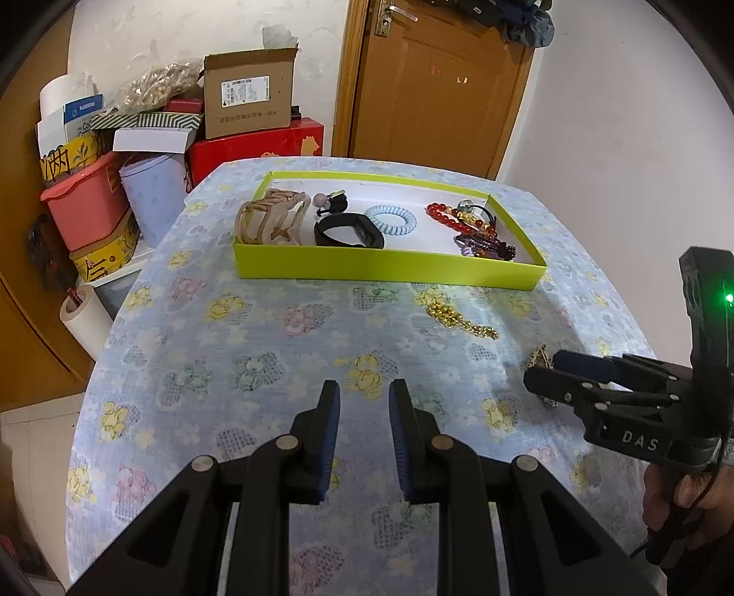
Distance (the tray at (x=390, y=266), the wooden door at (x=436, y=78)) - 104.7 cm
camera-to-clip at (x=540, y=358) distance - 19.1 cm
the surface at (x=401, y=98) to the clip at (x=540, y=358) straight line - 101.8 cm
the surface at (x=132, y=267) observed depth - 57.1 cm
